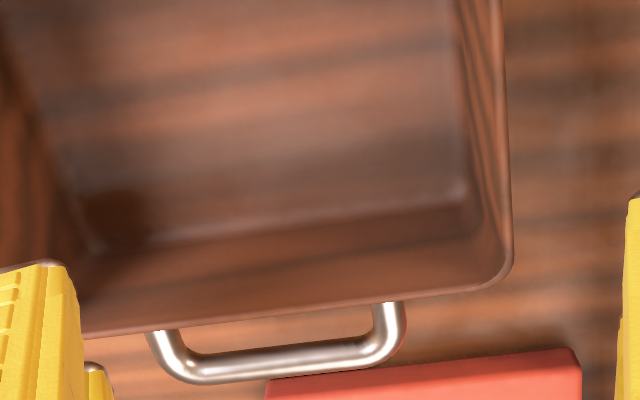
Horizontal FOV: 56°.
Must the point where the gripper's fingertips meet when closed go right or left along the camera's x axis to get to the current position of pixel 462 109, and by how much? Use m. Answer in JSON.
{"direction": "right", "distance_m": 0.037}

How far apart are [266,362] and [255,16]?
0.104 metres

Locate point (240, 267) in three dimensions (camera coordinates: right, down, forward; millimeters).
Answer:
(-25, 21, 190)

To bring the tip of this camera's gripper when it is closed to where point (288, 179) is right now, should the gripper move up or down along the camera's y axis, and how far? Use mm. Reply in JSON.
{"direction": "up", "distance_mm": 31}

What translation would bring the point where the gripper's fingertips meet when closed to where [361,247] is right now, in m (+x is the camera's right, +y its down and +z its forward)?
(0.006, -0.010, 0.042)

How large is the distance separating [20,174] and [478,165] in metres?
0.136

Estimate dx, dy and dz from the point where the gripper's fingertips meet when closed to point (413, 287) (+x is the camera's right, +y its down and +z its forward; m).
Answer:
(0.019, -0.001, 0.020)

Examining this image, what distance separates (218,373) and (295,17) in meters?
0.110

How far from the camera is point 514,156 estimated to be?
197 millimetres

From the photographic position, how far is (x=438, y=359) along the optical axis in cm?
23.8

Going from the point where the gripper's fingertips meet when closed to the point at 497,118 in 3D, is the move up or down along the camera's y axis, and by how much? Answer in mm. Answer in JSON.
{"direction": "up", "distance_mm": 43}

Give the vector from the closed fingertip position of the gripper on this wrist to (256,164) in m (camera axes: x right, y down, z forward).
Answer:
(-0.027, -0.036, 0.054)

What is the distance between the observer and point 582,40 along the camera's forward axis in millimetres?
179

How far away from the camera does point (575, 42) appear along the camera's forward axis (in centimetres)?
17.9

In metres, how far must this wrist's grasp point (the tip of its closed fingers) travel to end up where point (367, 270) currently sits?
0.032

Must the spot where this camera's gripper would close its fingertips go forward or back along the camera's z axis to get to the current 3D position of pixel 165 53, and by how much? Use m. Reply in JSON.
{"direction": "forward", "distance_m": 0.038}

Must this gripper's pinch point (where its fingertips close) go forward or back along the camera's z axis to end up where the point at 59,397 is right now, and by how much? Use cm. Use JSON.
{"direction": "back", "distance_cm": 4.9}

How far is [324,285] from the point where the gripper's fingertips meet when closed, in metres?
0.029

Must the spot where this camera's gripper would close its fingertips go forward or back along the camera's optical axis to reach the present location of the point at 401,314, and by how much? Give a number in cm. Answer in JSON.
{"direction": "forward", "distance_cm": 3.2}

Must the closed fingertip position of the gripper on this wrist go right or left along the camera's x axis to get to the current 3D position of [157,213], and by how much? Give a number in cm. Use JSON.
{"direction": "left", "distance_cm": 6.2}
